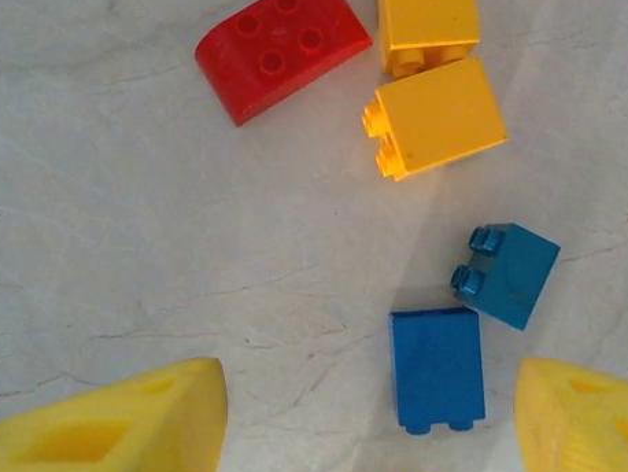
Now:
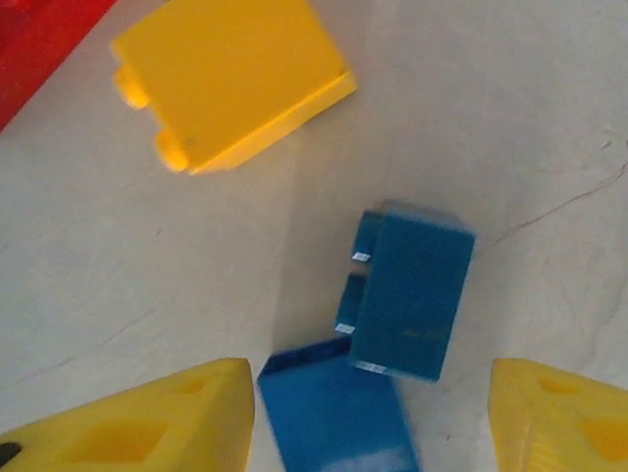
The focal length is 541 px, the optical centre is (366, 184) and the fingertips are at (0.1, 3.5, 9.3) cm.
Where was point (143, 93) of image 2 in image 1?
[386, 123]
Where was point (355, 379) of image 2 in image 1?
[460, 328]
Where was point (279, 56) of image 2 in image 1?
[470, 121]
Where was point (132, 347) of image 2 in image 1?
[295, 287]
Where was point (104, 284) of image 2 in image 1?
[287, 240]
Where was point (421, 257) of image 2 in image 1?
[529, 252]
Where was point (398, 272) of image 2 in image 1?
[513, 259]
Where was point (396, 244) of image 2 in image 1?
[517, 241]
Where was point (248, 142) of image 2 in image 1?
[436, 165]
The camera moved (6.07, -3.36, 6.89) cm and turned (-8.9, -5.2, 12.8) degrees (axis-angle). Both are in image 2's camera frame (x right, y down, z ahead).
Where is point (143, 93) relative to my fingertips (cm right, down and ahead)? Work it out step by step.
Match in image 1: (386, 123)
Lens distortion: small
Corrected for the turn = (386, 123) rotated by (8.9, 5.2, -12.8) degrees = (412, 27)
Shift in x = 412 - 143 = 269 px
Pixels from centre = 412 - 366 = 46 px
Depth = (focal length * move right - pixels from centre * move ahead) / shift = (541 * 6.07 - 46 * 6.89) / 269 = (3283.87 - 316.94) / 269 = 2966.93 / 269 = 11.0 cm
Right of the camera = (x - centre x) * depth / focal length = (143 - 366) * 11.0 / 541 = -4.5 cm
Down from the camera = (y - centre y) * depth / focal length = (93 - 184) * 11.0 / 541 = -1.9 cm
Offset = (right, down, depth) - fingertips = (-4.5, -1.9, 11.0) - (0.1, 3.5, 9.3) = (-4.6, -5.4, 1.7) cm
Between the fingers? no
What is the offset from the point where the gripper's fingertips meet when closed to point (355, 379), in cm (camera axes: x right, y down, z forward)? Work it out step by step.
Match in image 1: (460, 328)
Lens distortion: small
Corrected for the turn = (460, 328) rotated by (8.9, 5.2, -12.8) degrees = (529, 214)
Shift in x = 529 - 355 = 174 px
Pixels from centre = 529 - 366 = 163 px
Depth = (focal length * move right - pixels from centre * move ahead) / shift = (541 * 6.07 - 163 * 6.89) / 174 = (3283.87 - 1123.07) / 174 = 2160.8 / 174 = 12.4 cm
Right of the camera = (x - centre x) * depth / focal length = (355 - 366) * 12.4 / 541 = -0.3 cm
Down from the camera = (y - centre y) * depth / focal length = (379 - 184) * 12.4 / 541 = 4.5 cm
Offset = (right, down, depth) - fingertips = (-0.3, 4.5, 12.4) - (0.1, 3.5, 9.3) = (-0.4, 1.0, 3.1) cm
Between the fingers? no
